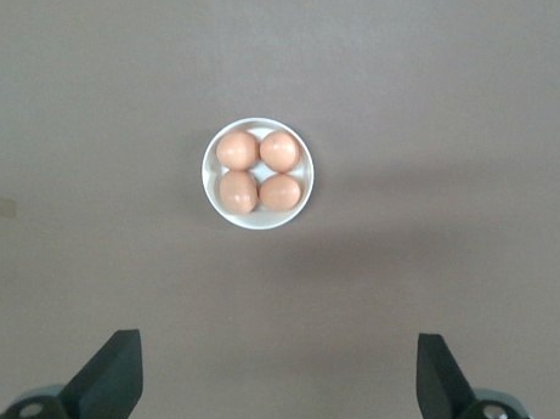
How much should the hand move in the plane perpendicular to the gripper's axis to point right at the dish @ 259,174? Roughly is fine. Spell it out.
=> Left five centimetres and up two centimetres.
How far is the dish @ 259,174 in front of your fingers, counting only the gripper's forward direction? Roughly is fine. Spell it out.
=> Thirty-seven centimetres.
